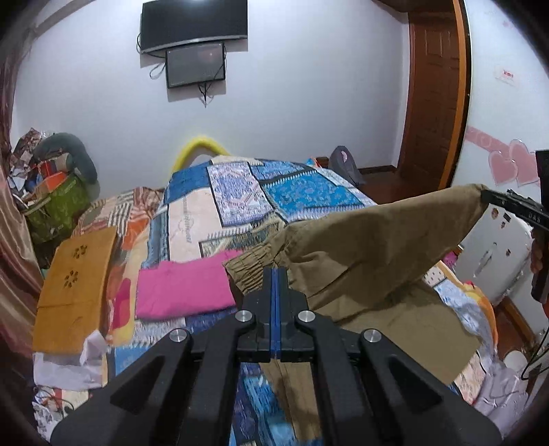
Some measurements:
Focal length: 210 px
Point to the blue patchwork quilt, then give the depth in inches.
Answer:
(275, 192), 28 inches
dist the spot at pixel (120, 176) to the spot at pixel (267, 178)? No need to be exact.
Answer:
That's roughly 51 inches.
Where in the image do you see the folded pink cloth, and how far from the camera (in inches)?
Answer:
(182, 288), 15 inches
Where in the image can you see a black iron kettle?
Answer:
I can't spot any black iron kettle.
